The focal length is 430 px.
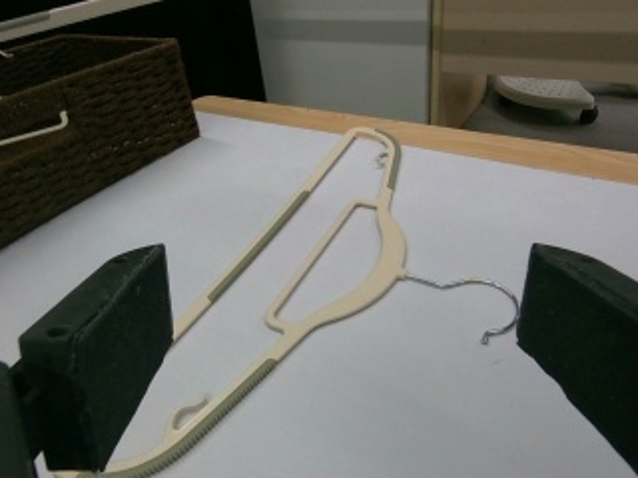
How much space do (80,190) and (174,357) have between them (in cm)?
26.2

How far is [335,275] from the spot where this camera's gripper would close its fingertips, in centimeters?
20.8

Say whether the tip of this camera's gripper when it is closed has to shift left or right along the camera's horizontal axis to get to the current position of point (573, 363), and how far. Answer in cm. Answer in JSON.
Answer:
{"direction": "right", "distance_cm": 4.3}

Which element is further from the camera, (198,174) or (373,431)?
(198,174)

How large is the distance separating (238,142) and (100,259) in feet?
0.740

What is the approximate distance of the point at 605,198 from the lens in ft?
1.146

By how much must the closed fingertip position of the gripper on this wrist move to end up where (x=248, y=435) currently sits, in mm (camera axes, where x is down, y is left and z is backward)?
(98, 43, -117)

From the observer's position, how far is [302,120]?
0.594m

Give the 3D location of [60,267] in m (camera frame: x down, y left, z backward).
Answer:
(0.025, 0.225, -0.368)

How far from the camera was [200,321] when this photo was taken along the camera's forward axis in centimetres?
30.0

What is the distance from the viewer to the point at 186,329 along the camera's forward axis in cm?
29.5

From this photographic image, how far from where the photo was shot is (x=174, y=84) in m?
0.498

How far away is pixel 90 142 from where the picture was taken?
1.440ft

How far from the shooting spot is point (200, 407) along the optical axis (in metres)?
0.245

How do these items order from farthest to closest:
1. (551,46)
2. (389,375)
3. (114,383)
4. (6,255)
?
(551,46) > (6,255) > (389,375) > (114,383)

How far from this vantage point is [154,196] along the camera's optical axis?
44.8cm

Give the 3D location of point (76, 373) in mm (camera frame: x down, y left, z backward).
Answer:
(20, 35, -62)

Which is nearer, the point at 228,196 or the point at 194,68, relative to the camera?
the point at 228,196

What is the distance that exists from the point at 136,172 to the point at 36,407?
1.559 feet

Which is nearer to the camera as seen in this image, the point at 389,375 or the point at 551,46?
the point at 389,375

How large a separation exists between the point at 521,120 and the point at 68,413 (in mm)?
1983

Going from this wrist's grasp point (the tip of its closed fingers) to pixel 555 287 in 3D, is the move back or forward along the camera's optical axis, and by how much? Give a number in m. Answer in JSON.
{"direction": "back", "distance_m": 0.025}

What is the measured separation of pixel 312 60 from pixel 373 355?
5.196ft

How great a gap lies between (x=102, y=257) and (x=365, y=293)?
235 millimetres

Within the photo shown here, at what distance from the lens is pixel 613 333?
74mm

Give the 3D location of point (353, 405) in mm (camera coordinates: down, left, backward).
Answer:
(91, -19, -237)

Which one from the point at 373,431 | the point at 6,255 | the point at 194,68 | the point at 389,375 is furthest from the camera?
the point at 194,68
